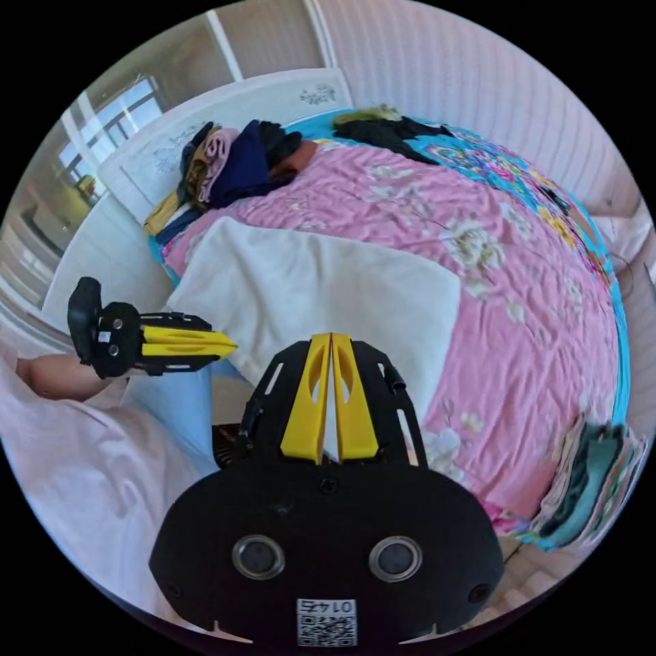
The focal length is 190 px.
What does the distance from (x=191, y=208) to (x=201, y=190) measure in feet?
0.39

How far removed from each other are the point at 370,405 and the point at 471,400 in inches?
11.29

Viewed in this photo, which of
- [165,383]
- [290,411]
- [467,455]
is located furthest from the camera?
[165,383]

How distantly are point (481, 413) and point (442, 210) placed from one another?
1.585ft

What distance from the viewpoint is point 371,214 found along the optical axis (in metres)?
0.41

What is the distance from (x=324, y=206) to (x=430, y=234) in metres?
0.28

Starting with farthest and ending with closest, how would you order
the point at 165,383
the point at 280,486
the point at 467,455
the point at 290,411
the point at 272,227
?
the point at 272,227 > the point at 165,383 > the point at 467,455 > the point at 290,411 > the point at 280,486

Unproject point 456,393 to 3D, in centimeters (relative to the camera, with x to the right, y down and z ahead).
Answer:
(20.4, 9.2, 25.5)

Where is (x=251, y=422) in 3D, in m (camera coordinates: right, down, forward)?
(-0.030, 0.034, 0.066)

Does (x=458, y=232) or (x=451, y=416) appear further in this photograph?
(x=458, y=232)

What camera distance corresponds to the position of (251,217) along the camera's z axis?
0.47 meters

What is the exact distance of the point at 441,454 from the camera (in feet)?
0.77

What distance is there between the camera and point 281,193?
49.9cm

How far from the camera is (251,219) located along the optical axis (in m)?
0.46

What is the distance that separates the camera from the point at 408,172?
44.7 cm

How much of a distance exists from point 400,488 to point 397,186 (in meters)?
0.64

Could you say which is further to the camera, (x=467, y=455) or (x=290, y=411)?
(x=467, y=455)

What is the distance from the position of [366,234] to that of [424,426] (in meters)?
0.39

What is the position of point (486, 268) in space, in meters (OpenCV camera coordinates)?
(0.342, -0.145, 0.310)

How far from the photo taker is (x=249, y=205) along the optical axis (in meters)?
0.50

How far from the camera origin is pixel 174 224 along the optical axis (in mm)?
543

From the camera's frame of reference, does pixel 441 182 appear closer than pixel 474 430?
No

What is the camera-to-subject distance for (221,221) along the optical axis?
0.38 meters
